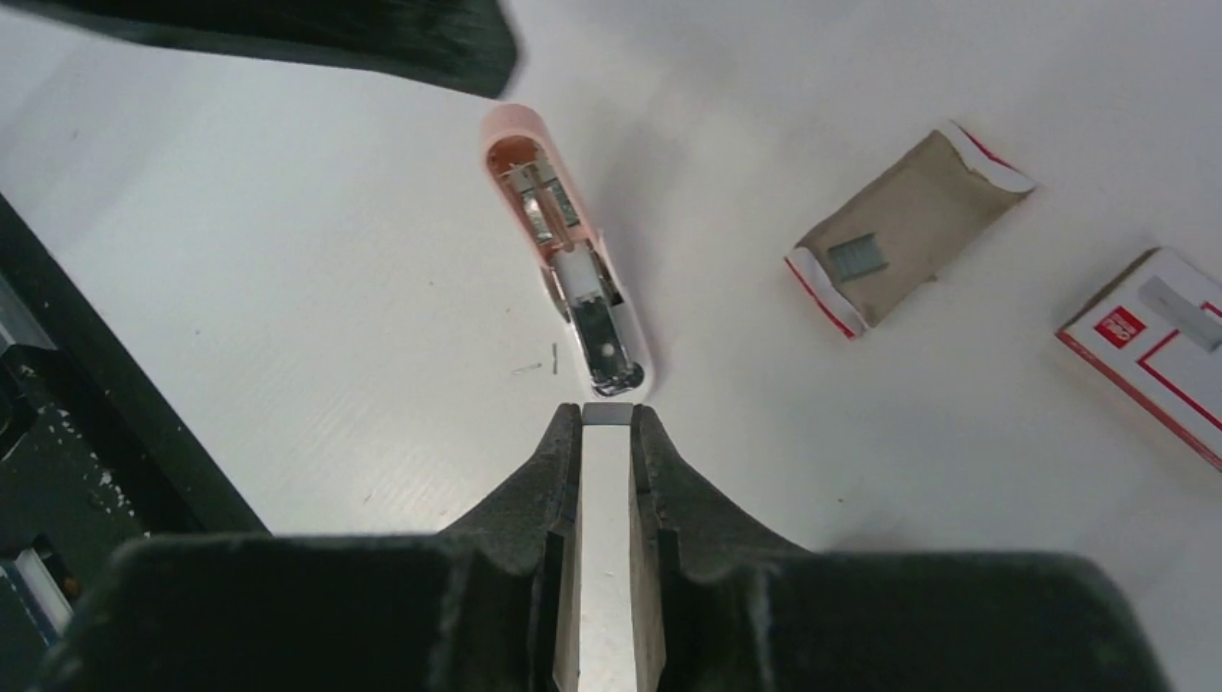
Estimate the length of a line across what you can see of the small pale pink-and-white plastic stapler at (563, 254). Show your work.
Actual size ≈ 2.5 cm
Edge pixels: (540, 266), (601, 237)
Apparent size = √((601 - 540)² + (266 - 237)²) = 68 px
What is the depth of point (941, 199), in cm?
21.6
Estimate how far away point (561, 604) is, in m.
0.07
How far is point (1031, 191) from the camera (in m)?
0.21
